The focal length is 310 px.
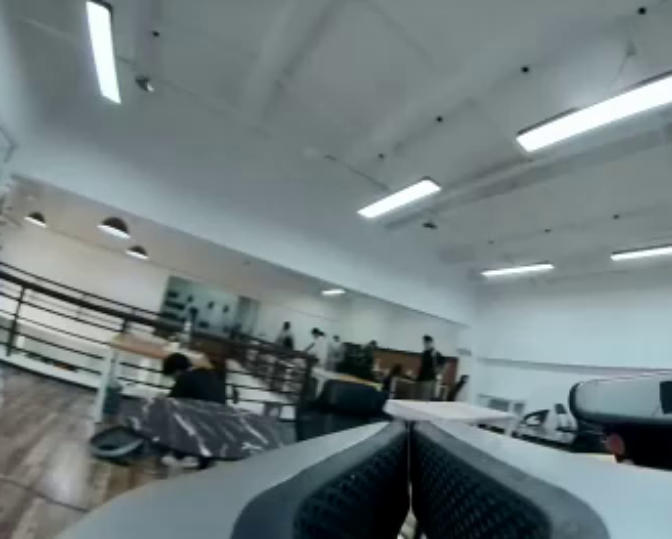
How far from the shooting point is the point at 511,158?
11.009 feet

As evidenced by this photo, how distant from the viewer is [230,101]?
4014mm

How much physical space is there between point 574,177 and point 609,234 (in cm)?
165.2

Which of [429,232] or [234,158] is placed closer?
[234,158]

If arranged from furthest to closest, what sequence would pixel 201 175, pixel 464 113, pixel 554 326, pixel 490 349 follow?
pixel 490 349, pixel 554 326, pixel 201 175, pixel 464 113

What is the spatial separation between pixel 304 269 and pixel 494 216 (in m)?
3.28

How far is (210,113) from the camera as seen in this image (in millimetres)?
4347

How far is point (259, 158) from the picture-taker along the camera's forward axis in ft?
16.11

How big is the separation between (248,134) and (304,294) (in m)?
3.44

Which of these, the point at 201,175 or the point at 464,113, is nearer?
the point at 464,113

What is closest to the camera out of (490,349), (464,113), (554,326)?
(464,113)

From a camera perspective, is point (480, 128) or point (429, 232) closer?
point (480, 128)

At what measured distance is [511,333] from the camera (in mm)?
5962

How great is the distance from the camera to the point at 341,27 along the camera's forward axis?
2.62 metres

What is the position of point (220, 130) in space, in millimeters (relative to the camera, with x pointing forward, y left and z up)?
(4550, 1837, 2111)

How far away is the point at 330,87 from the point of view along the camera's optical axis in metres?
3.38

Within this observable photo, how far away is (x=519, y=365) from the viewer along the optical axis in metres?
5.61

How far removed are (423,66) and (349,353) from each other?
16.758 ft

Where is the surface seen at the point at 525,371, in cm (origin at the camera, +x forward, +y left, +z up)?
(545.0, -386.6, -220.0)

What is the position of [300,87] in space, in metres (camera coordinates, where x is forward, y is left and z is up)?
(3.508, 0.506, 2.211)

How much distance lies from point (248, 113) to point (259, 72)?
0.81 meters

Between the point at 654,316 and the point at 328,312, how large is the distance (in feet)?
21.48

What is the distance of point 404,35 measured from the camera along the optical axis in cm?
249.0
